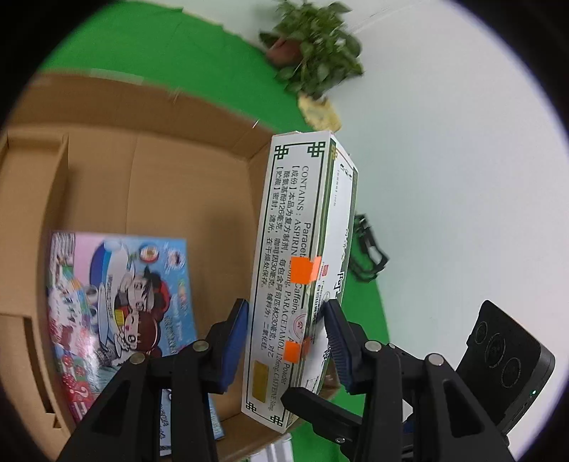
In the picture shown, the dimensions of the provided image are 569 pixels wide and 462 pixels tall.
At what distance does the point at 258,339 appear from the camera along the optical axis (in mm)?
120

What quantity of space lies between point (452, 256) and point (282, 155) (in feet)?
1.729

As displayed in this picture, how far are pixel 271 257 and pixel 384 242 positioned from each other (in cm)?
53.6

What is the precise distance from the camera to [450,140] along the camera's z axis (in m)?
0.419

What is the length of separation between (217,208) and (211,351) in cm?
21.7

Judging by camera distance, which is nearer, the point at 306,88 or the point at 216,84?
the point at 216,84

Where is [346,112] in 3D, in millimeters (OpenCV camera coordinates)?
(214, -486, 666)

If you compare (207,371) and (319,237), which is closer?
(207,371)

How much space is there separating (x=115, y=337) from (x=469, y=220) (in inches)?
25.80

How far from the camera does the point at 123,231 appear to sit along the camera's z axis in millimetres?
169

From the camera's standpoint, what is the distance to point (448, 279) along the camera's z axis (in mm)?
433

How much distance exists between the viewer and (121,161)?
7.13 inches

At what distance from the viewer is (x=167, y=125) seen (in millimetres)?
222

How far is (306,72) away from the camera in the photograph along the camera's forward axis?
0.599 metres

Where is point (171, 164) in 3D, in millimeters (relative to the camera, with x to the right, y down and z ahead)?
(-143, -101, 230)

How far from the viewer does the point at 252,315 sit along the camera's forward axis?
0.120m

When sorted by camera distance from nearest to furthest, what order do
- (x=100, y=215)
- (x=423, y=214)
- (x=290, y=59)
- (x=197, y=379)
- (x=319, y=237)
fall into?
(x=197, y=379) < (x=319, y=237) < (x=100, y=215) < (x=423, y=214) < (x=290, y=59)

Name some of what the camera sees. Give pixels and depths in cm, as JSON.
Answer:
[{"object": "colourful cartoon box", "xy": [117, 302], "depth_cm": 12.5}, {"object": "open cardboard box", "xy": [149, 178], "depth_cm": 20.4}]
